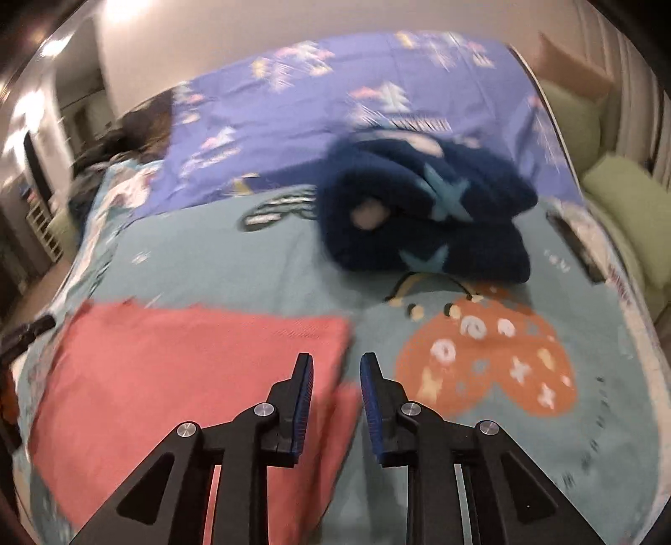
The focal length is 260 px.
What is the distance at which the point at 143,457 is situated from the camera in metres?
0.106

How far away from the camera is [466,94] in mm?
538

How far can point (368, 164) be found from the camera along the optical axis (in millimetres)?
165

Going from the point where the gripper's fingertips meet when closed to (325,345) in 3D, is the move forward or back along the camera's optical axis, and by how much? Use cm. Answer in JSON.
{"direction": "forward", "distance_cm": 2.8}

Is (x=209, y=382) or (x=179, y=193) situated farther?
(x=179, y=193)

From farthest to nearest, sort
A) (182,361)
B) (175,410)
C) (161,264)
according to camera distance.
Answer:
(161,264), (182,361), (175,410)

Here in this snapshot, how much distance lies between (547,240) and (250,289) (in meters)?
0.357

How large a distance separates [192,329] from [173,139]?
3.651 ft

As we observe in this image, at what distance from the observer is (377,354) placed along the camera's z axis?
6.27 inches

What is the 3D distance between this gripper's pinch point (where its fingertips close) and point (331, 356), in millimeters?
22

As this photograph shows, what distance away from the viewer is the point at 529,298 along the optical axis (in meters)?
0.176

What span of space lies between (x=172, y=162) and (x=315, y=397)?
1.058 metres

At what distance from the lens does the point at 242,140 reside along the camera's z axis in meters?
0.657

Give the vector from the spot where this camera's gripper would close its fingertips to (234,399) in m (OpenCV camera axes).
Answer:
(-0.061, 0.026, 0.006)

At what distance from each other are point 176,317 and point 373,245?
0.571ft

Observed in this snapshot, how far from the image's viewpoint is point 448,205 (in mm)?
173

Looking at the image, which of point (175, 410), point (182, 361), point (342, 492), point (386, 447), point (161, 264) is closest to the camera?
point (386, 447)

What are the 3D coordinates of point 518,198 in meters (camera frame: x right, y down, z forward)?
(0.138, -0.073, 0.151)

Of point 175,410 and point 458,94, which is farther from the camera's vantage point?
point 458,94

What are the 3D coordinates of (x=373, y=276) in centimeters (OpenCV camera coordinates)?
(3.0, -1.4, 20.7)

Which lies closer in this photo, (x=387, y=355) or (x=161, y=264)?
(x=387, y=355)

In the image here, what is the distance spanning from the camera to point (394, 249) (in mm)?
192

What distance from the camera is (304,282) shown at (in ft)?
0.697

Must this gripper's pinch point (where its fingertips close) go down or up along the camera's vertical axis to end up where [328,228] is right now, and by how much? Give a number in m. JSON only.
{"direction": "up", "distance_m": 0.086}

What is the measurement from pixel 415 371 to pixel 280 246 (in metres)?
0.174

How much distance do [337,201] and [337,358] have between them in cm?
11.0

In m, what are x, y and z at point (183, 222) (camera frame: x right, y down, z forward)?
(-0.241, -0.112, 0.346)
